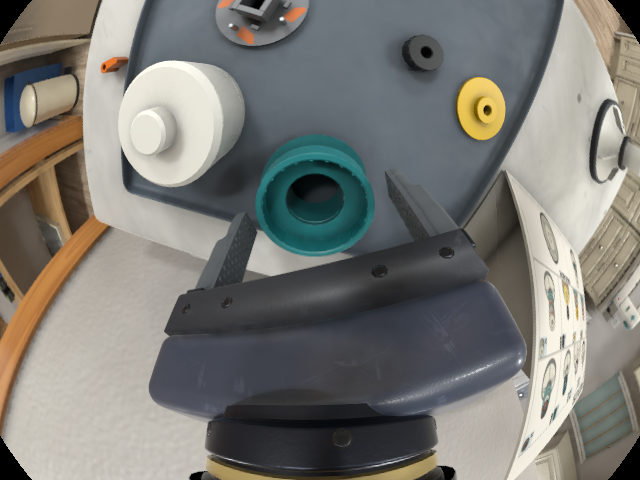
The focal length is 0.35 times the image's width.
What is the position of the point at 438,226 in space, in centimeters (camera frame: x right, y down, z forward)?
(4.9, -0.6, 8.4)

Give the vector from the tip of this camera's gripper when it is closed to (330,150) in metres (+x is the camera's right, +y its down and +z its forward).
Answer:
(0.009, -0.028, -0.025)

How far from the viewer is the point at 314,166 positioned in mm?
140

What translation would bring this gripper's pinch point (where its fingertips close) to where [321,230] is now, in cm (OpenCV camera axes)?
(0.4, 1.9, 1.7)

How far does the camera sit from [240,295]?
0.232 feet

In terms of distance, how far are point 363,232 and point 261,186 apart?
7.5cm

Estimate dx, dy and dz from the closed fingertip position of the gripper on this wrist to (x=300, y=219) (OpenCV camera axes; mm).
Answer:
(-12, 10, 15)

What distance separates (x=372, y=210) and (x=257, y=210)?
75mm

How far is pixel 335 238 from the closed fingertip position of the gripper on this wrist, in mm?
34

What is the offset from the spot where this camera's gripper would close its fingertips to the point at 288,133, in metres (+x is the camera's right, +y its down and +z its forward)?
(-0.021, -0.056, 0.005)

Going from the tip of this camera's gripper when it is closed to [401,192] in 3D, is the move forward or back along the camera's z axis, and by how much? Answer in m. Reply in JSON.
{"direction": "back", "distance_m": 0.040}

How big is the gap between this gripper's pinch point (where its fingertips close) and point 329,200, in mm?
40

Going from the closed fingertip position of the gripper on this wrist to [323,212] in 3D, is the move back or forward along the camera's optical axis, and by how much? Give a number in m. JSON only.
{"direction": "forward", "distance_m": 0.027}

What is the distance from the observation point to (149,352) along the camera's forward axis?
0.759ft

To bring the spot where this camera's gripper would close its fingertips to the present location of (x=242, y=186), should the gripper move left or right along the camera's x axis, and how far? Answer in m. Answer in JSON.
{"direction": "left", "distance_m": 0.065}

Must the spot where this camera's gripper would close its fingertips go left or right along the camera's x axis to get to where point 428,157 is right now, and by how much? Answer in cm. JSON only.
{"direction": "right", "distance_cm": 9.6}

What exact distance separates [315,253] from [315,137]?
84mm

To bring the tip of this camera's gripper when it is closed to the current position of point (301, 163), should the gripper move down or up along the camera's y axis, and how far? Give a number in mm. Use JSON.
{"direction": "up", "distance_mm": 23}

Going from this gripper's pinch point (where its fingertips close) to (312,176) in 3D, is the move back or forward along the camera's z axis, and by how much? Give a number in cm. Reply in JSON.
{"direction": "forward", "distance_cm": 2.8}

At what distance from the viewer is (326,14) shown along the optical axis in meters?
0.10
